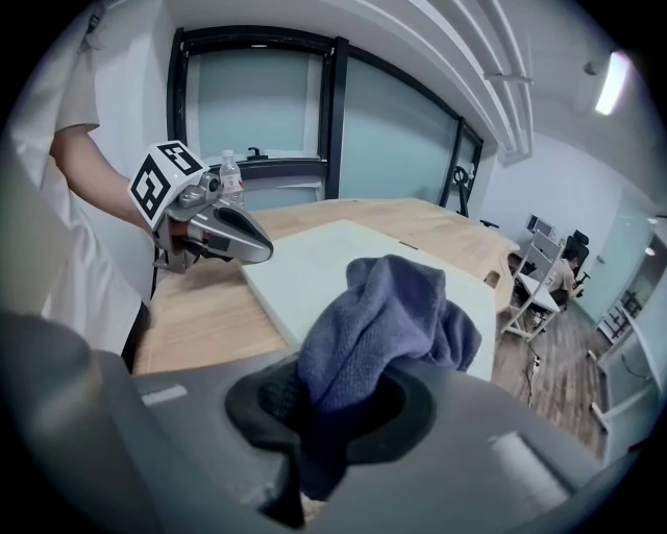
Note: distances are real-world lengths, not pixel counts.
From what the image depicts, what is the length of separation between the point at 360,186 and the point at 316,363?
1.34 meters

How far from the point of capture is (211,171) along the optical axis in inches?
25.54

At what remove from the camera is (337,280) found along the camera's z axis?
0.17m

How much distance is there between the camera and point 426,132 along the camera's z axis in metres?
1.19

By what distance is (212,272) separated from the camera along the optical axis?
26.9 centimetres

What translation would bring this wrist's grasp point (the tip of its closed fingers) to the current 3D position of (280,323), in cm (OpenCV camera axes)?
(-4.2, 0.1, 3.0)

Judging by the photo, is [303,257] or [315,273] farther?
[303,257]

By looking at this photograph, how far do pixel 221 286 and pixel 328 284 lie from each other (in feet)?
0.68

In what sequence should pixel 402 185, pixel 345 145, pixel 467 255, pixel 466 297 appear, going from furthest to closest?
pixel 402 185, pixel 345 145, pixel 467 255, pixel 466 297

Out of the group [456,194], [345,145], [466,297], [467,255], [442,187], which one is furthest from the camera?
[456,194]

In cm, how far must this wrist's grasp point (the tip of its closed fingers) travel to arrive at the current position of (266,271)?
11.7

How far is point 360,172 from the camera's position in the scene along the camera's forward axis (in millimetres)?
1134

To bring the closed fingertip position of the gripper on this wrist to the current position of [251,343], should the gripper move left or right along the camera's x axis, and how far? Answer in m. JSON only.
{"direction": "left", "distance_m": 0.095}

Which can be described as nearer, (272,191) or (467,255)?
(467,255)

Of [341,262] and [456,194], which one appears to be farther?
[456,194]

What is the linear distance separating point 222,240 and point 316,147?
3.458ft

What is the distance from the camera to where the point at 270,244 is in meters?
0.20

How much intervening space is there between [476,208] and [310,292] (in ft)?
10.50

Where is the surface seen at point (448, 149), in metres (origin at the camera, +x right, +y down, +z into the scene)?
(1.416, -1.432, 1.435)

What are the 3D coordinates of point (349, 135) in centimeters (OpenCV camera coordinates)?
(11.0, -92.2, 92.9)

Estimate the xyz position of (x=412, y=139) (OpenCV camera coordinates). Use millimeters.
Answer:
(734, -1188, 1164)

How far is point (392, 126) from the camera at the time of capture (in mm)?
1019

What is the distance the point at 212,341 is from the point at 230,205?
189 millimetres

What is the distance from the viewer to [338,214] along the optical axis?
1.904 ft

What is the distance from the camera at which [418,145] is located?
123.1 centimetres

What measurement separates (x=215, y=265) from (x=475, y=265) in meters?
0.65

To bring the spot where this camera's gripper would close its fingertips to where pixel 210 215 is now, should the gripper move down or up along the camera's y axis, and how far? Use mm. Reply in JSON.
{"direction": "up", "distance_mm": 113}
